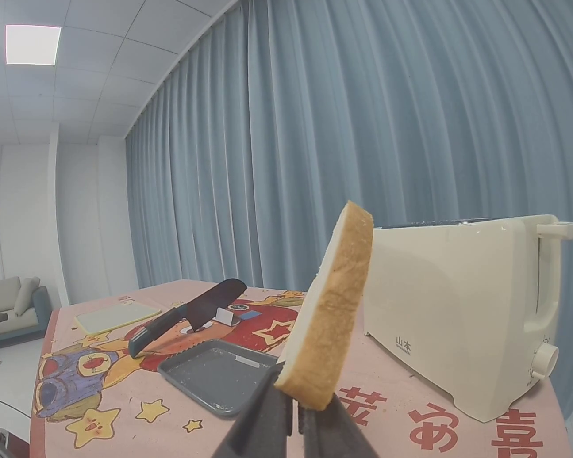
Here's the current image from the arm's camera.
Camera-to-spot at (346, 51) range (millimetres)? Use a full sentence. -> Relative to the camera, the spot at (346, 51) sits at a depth of 920 millimeters.
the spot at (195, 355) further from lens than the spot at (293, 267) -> No.
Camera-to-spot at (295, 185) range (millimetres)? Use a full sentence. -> The spot at (295, 185) sits 1195 millimeters from the camera.
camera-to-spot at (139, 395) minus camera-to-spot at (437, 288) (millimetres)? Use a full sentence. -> In this image, the spot at (139, 395) is behind the spot at (437, 288) by roughly 30 millimeters.
